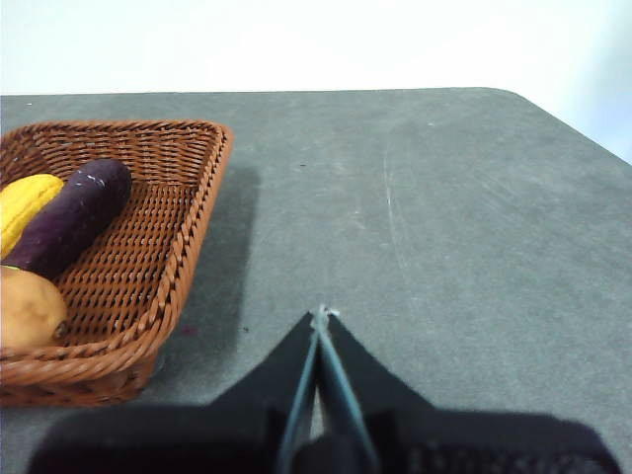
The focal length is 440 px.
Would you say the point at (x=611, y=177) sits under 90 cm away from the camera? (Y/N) Y
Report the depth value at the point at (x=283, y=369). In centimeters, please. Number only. 9.2
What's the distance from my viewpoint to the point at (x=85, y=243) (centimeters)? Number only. 32.4
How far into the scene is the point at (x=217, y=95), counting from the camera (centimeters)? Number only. 70.8
